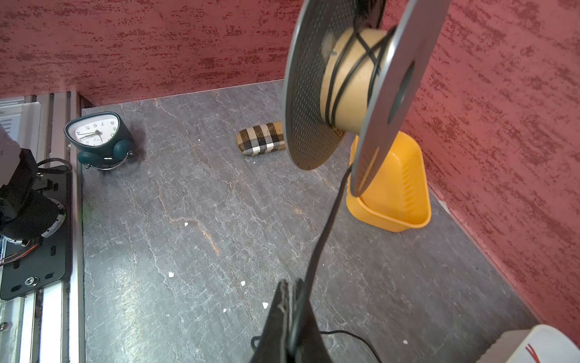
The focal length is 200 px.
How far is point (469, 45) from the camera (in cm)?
39.9
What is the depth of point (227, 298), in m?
0.33
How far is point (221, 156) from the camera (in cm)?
45.9
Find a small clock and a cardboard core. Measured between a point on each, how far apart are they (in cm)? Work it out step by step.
Small clock: at (101, 138), depth ≈ 37.1 cm
Cardboard core: at (351, 107), depth ≈ 18.4 cm
Difference across the image ≈ 39.5 cm
Depth difference = 37.1 - 18.4 = 18.7 cm
Straight-line distance = sqrt(difference across the image^2 + depth difference^2) = sqrt(39.5^2 + 18.7^2) = 43.7 cm
